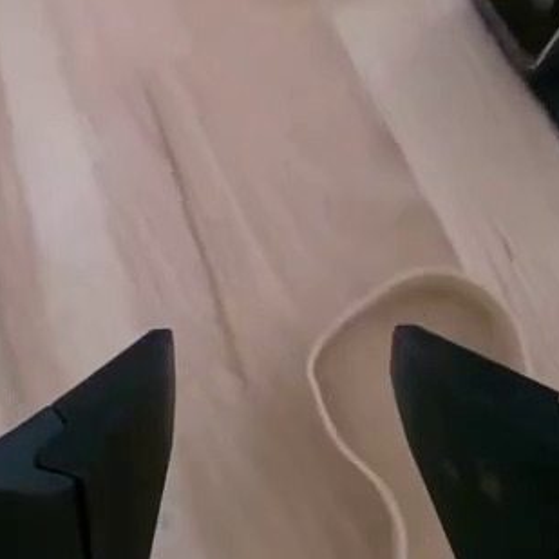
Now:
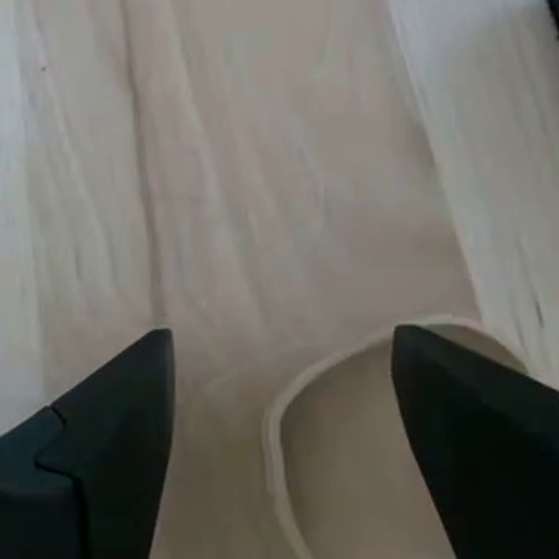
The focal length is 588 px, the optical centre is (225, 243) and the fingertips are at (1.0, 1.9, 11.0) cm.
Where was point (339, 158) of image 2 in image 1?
[328, 169]
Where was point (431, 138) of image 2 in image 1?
[395, 134]
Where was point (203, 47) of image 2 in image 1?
[213, 115]
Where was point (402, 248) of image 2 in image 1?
[389, 224]
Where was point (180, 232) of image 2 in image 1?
[223, 253]
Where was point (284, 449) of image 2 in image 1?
[325, 387]
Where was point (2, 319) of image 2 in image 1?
[115, 337]
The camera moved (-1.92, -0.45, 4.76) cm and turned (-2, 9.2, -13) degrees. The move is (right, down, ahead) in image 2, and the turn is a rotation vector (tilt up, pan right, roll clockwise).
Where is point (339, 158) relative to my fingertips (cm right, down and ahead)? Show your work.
Match in image 1: (328, 169)
Lens distortion: small
Corrected for the turn = (328, 169) rotated by (2, -9.2, 13) degrees = (250, 164)
Shift in x = 250 - 339 = -89 px
Pixels from centre = 250 - 225 = 25 px
Depth = (focal length · move right - pixels from centre · move ahead) / shift = (588 · (-1.92) - 25 · 4.76) / (-89) = (-1128.96 - 119) / (-89) = -1247.96 / (-89) = 14.0 cm
Right of the camera = (x - centre x) · depth / focal length = (339 - 225) · 14.0 / 588 = 2.7 cm
Down from the camera = (y - centre y) · depth / focal length = (158 - 243) · 14.0 / 588 = -2.0 cm
Offset = (right, down, depth) - fingertips = (2.7, -2.0, 14.0) - (1.0, 1.9, 11.0) = (1.7, -3.9, 3.0) cm
Between the fingers? no
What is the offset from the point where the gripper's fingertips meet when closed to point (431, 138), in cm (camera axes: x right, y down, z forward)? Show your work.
Match in image 1: (395, 134)
Lens distortion: small
Corrected for the turn = (395, 134) rotated by (2, -9.2, 13) degrees = (319, 146)
Shift in x = 319 - 431 = -112 px
Pixels from centre = 319 - 225 = 94 px
Depth = (focal length · move right - pixels from centre · move ahead) / shift = (588 · (-1.92) - 94 · 4.76) / (-112) = (-1128.96 - 447.44) / (-112) = -1576.4 / (-112) = 14.1 cm
Right of the camera = (x - centre x) · depth / focal length = (431 - 225) · 14.1 / 588 = 4.9 cm
Down from the camera = (y - centre y) · depth / focal length = (138 - 243) · 14.1 / 588 = -2.5 cm
Offset = (right, down, depth) - fingertips = (4.9, -2.5, 14.1) - (1.0, 1.9, 11.0) = (3.9, -4.4, 3.1) cm
Between the fingers? no
